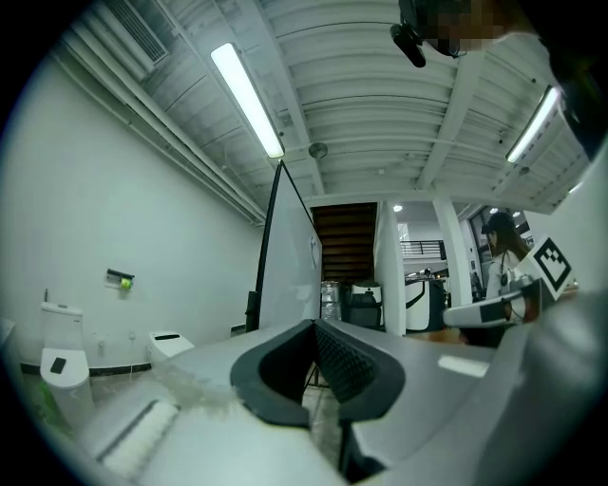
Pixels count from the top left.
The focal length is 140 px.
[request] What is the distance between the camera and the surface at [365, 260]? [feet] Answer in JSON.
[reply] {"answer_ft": 10.5}
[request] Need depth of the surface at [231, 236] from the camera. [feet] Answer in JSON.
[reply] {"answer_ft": 8.2}
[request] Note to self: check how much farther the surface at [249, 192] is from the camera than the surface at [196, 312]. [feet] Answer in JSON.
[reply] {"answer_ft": 2.4}
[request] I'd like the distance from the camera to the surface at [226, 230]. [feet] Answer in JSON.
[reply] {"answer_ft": 7.8}
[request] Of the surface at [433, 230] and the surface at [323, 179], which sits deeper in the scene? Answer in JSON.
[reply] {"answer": "surface at [433, 230]"}
